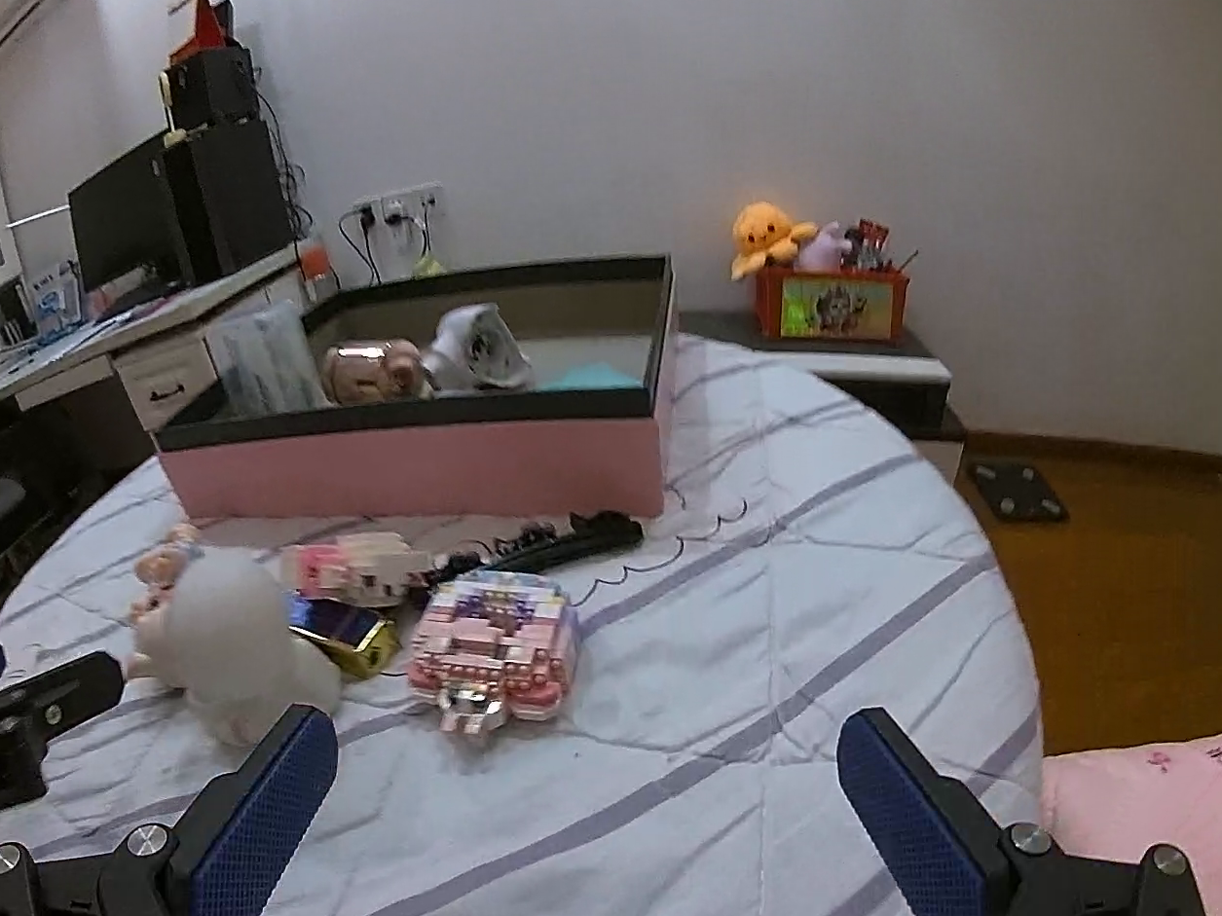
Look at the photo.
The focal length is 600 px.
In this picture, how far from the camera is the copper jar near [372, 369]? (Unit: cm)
About 31.1 centimetres.
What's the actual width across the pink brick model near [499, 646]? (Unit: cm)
I'd estimate 5.0 centimetres.
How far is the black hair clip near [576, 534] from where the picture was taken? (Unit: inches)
Estimated at 8.9 inches.
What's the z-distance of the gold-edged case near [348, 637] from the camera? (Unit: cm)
It's 19.4 centimetres away.
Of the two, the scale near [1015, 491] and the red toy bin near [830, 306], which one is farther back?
The scale is farther.
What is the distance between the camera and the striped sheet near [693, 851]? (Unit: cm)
About 13.4 centimetres.
